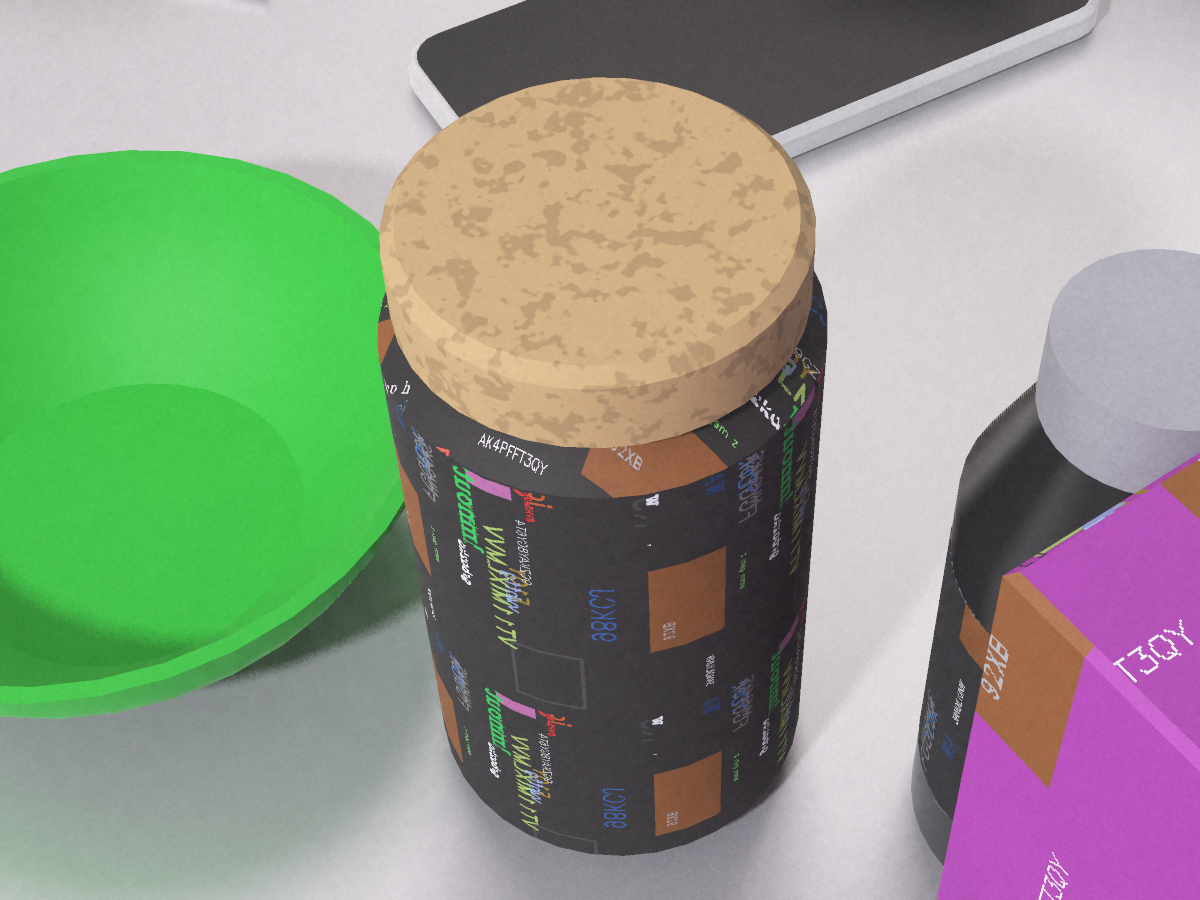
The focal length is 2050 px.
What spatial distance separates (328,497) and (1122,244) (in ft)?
0.556

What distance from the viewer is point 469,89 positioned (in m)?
0.442

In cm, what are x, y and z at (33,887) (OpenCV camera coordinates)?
(-9.2, 7.1, 33.5)

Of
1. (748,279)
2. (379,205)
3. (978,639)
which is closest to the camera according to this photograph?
(748,279)

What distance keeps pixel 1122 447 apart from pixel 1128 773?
0.346 feet

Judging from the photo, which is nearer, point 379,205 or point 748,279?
point 748,279

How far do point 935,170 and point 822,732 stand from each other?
140mm

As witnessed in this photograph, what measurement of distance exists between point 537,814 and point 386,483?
6.7 centimetres

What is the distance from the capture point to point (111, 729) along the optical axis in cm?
35.3

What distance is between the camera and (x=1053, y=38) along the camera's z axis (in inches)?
17.76

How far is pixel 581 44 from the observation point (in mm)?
450

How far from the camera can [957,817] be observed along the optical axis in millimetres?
178

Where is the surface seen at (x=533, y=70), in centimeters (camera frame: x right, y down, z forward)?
(-1.4, -8.2, 44.5)

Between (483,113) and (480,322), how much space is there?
3.7 centimetres

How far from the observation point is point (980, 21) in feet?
1.477

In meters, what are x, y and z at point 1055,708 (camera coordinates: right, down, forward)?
(0.034, 0.019, 0.153)

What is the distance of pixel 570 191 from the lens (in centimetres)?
26.1

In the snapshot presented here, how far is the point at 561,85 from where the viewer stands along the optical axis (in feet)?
0.899

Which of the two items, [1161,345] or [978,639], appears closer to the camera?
[1161,345]

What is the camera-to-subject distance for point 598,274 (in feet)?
0.827

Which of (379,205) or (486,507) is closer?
(486,507)

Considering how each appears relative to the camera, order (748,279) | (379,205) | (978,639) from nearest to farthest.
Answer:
(748,279)
(978,639)
(379,205)

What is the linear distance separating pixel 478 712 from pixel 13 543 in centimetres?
11.1
